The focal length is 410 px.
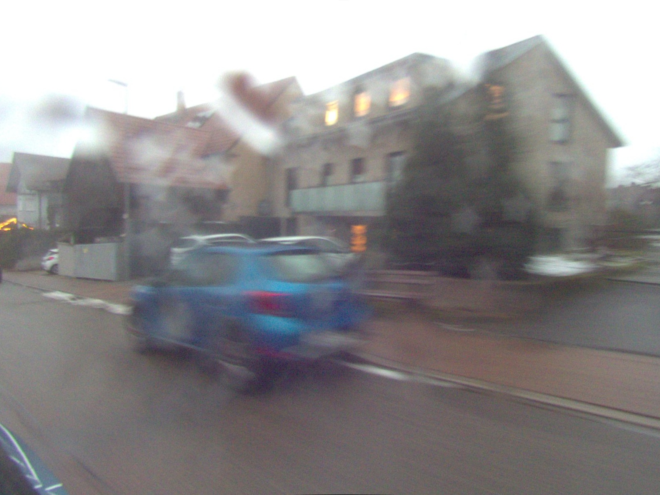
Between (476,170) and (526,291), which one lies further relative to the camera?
(476,170)

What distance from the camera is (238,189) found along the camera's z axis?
22.0m

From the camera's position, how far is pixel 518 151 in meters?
7.35

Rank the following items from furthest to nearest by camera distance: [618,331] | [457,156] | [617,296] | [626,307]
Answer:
1. [457,156]
2. [617,296]
3. [626,307]
4. [618,331]

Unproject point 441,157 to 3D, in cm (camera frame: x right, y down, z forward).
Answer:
(234, -183, 849)

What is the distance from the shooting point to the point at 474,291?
769 centimetres

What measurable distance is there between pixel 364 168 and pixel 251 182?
7404 mm

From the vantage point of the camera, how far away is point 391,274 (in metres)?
8.14

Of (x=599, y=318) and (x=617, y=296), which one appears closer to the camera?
(x=599, y=318)

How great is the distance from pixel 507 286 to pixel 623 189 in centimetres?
793

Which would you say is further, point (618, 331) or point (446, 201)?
point (446, 201)

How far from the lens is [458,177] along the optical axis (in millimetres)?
7673

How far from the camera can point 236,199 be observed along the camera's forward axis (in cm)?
2193

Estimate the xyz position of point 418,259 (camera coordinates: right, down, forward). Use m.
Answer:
(1.83, 0.24, 8.45)

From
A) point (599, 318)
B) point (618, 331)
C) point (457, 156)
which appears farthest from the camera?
point (457, 156)

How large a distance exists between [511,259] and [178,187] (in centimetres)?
1665

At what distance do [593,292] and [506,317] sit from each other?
221 centimetres

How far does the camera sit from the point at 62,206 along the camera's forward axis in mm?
33583

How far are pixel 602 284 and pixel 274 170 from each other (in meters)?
17.9

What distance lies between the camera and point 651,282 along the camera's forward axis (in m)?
8.03

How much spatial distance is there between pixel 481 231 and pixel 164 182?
1635 cm

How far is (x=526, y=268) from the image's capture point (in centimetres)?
720

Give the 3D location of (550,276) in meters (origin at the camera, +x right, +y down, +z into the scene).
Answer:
(4.12, 0.54, 7.53)
